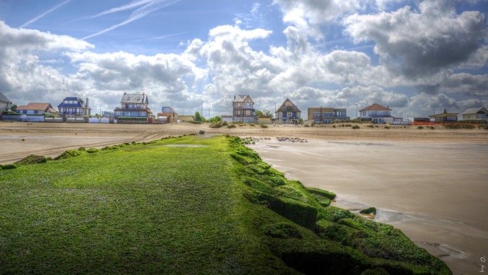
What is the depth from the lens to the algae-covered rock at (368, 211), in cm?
578.5
